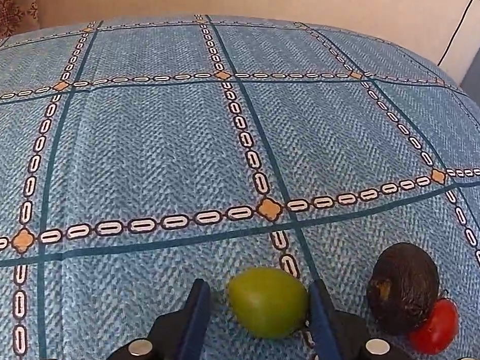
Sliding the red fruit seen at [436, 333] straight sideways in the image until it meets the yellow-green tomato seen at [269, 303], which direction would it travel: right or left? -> left
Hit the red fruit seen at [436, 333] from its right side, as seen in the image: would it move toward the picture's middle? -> yes
